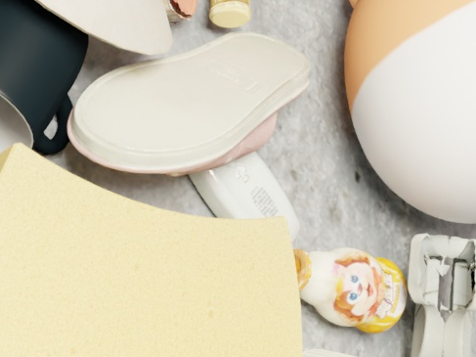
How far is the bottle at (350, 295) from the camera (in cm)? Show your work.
Opposite edges: (298, 286), (405, 286)
True span ~ 8.7 cm
Span in pixels = 405 - 298 = 107 px
Focal length ~ 900 px
Distance = focal length * true span / span in pixels = 900 * 8.7 / 107 = 73.2 cm
